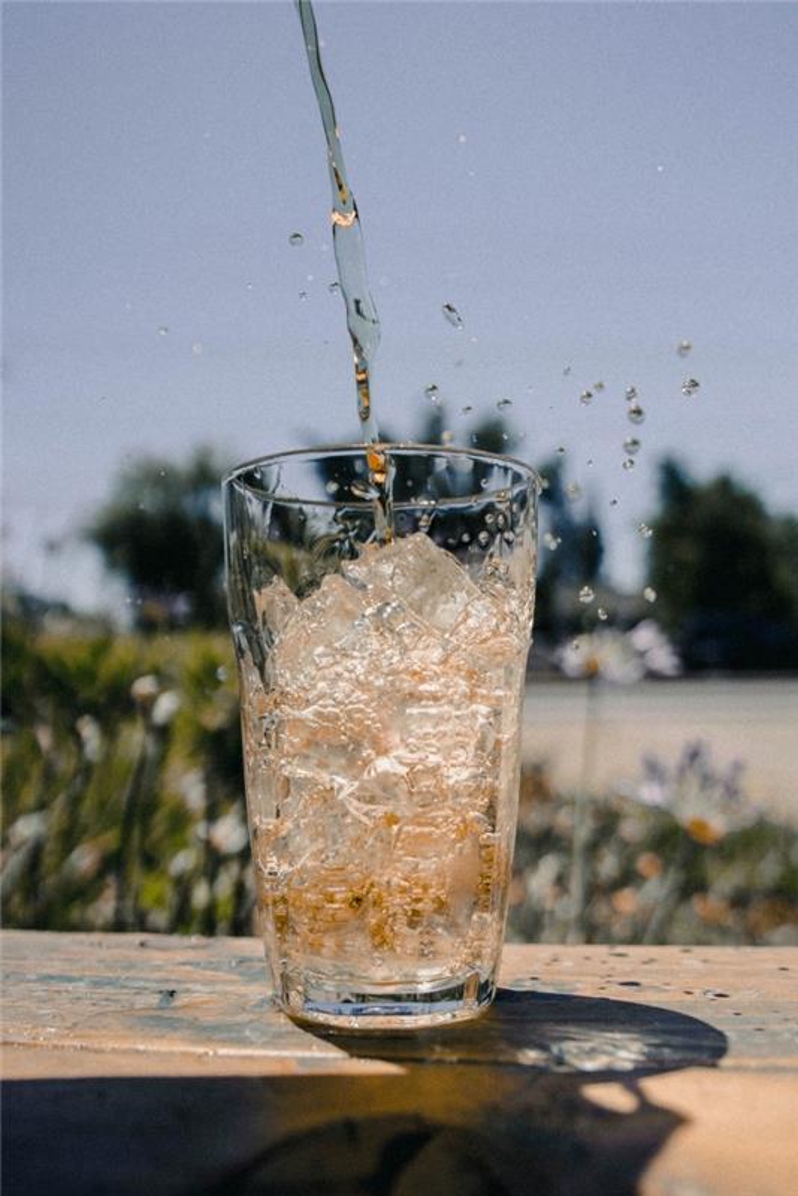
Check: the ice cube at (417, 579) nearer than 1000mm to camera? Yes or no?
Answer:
Yes.
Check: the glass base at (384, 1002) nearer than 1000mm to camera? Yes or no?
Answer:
Yes.
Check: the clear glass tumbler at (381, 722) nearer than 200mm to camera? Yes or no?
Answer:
No.
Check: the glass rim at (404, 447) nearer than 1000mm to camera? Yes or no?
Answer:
Yes.
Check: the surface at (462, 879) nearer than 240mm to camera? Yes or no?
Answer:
No.
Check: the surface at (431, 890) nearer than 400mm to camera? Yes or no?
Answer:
No.
